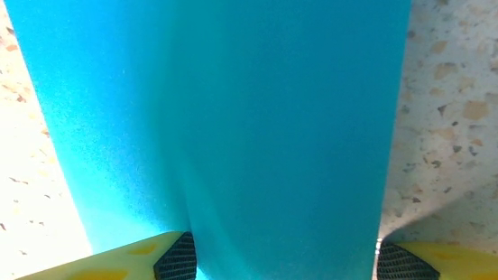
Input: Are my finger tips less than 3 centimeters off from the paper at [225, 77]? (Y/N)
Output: N.
